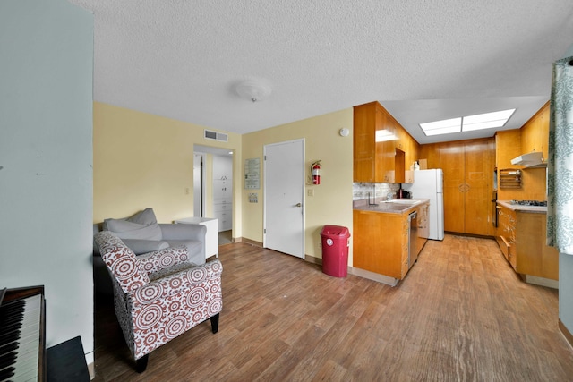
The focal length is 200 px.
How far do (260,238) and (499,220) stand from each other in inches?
183

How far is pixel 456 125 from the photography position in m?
3.69

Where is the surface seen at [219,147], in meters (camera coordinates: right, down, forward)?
(-1.29, -0.85, 3.91)

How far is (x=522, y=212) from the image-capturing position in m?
2.60

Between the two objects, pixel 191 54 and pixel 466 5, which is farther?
pixel 191 54

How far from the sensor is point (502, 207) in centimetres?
349

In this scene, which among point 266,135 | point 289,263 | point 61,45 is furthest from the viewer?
point 266,135

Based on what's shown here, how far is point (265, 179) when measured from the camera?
384cm

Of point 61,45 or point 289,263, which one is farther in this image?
point 289,263

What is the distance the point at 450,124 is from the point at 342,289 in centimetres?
353

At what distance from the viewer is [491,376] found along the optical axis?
1.31m

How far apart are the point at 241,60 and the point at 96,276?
8.38ft

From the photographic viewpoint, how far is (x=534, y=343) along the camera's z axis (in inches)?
61.3

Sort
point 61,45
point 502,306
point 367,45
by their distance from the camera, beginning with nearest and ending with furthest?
1. point 61,45
2. point 367,45
3. point 502,306

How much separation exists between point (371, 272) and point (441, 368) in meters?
1.28

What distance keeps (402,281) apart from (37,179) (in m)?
3.44

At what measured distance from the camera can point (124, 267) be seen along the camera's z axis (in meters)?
1.30

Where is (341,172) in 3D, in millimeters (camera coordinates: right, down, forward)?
(792, -271, 2900)

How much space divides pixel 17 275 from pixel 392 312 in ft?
8.87

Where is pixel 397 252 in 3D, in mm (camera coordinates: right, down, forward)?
(1339, 742, 2422)

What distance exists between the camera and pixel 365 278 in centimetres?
268

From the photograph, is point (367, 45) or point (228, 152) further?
point (228, 152)

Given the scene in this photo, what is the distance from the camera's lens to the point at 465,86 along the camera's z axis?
216cm
